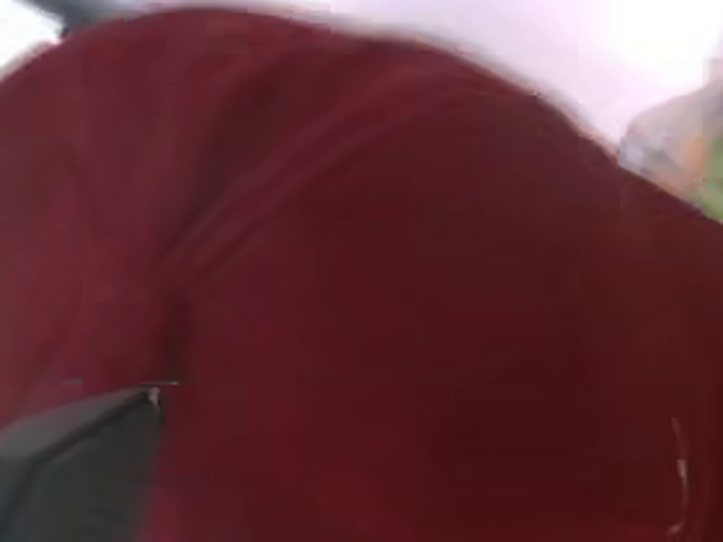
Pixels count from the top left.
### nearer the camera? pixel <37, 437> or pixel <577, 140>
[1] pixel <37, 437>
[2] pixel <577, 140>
1

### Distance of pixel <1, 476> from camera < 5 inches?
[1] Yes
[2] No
1

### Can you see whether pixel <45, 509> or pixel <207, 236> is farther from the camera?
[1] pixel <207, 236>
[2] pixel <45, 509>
1

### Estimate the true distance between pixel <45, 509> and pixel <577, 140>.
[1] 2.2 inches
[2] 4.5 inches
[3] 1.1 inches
2

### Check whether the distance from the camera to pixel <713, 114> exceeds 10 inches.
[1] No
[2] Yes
2

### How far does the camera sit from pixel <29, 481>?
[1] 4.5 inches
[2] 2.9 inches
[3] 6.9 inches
2

